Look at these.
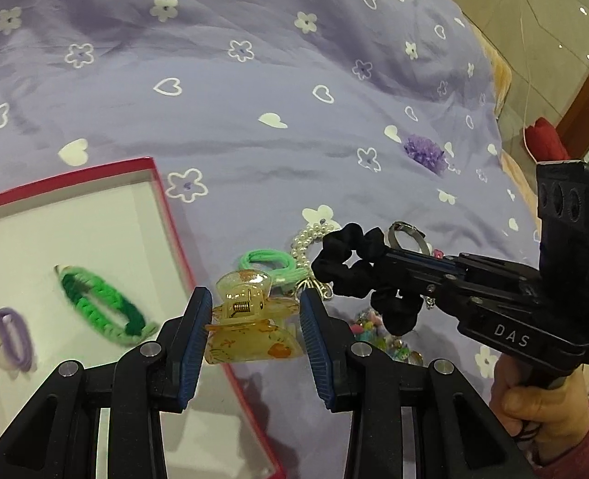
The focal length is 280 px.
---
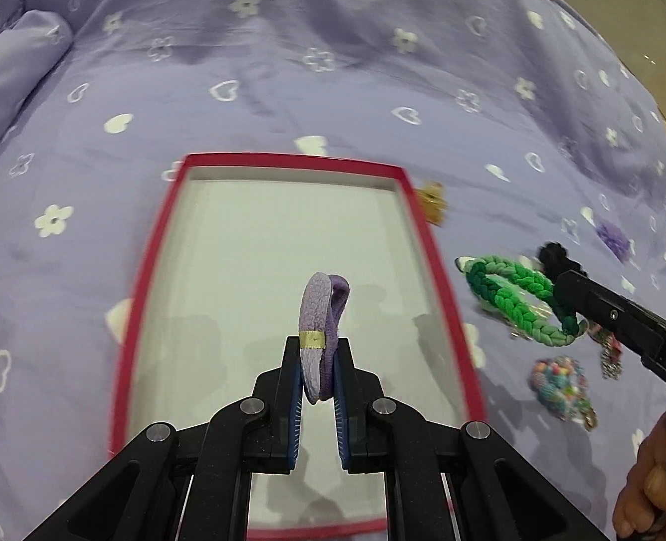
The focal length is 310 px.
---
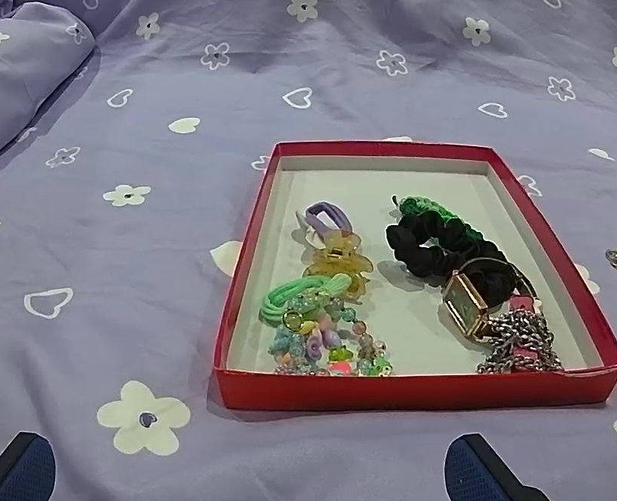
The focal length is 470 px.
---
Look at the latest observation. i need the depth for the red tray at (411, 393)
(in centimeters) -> 20.2 centimeters.
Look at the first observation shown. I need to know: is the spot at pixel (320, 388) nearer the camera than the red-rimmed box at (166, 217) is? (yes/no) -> Yes.
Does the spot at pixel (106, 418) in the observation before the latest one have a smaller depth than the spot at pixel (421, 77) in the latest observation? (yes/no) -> Yes.
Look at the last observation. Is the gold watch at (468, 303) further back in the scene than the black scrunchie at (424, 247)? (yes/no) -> No.
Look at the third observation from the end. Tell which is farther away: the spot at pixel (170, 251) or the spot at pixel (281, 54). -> The spot at pixel (281, 54).
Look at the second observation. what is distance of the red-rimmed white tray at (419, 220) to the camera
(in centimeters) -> 25.6 centimeters.
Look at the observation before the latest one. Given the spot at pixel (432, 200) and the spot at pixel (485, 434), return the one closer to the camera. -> The spot at pixel (485, 434).
